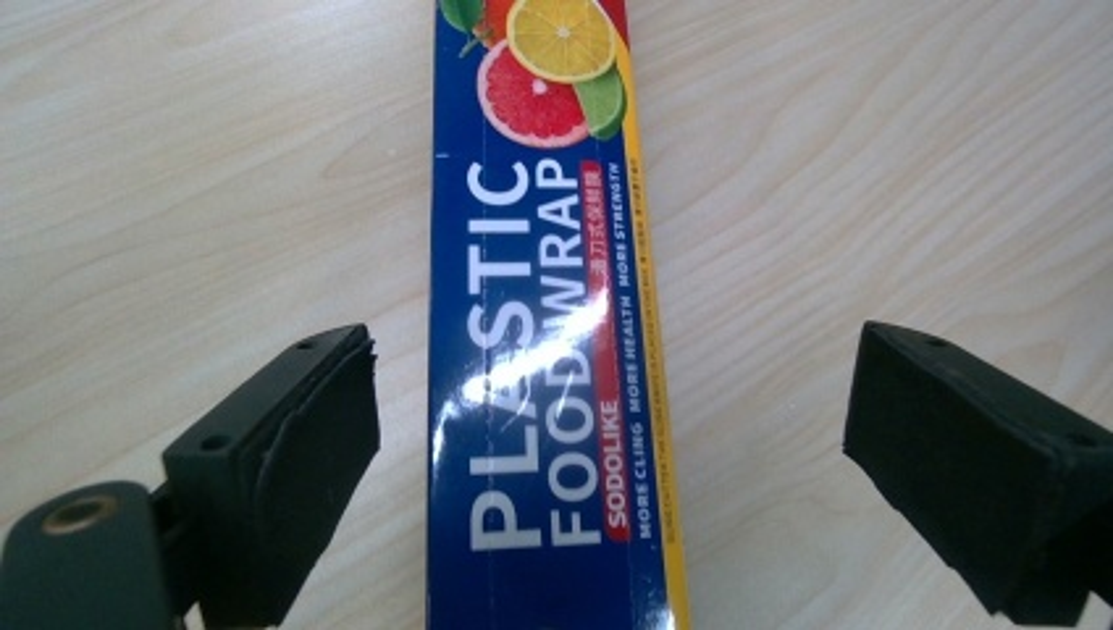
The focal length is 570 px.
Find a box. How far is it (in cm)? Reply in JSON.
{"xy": [555, 518], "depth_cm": 11.0}
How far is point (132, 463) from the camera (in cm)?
14.9
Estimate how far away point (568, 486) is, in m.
0.112
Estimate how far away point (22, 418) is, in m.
0.148
